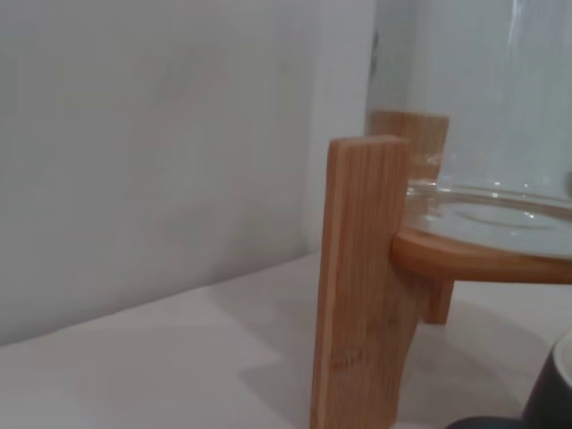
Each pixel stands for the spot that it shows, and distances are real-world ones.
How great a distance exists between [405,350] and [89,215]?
8.27 inches

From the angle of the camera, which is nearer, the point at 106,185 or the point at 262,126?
the point at 106,185

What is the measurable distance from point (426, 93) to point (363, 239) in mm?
69

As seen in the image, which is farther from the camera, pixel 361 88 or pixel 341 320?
pixel 361 88

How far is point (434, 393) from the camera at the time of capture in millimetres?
299

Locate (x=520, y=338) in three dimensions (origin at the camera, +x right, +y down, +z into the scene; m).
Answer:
(0.159, 0.080, 0.364)

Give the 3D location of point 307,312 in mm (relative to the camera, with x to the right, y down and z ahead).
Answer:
(19, 67, 381)

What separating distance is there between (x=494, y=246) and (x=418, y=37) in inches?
3.58

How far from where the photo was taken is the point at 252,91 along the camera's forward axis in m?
0.403

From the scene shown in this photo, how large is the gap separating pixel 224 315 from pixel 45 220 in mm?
129

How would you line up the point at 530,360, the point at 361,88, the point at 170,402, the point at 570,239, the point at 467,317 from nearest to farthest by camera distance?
the point at 570,239 < the point at 170,402 < the point at 530,360 < the point at 467,317 < the point at 361,88

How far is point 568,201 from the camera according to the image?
215mm

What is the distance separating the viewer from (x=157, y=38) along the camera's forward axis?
0.342m

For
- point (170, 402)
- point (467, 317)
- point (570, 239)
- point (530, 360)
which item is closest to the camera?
point (570, 239)

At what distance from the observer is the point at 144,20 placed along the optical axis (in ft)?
1.091

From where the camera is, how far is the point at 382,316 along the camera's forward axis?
0.242 m

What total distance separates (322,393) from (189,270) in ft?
0.636

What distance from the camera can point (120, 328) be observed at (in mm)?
346

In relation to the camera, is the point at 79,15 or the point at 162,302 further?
the point at 162,302

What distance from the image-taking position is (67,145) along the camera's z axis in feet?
1.063

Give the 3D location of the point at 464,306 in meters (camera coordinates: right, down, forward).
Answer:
(0.136, 0.066, 0.405)

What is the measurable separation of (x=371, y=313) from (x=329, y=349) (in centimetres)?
2.4

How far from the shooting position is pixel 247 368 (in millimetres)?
312
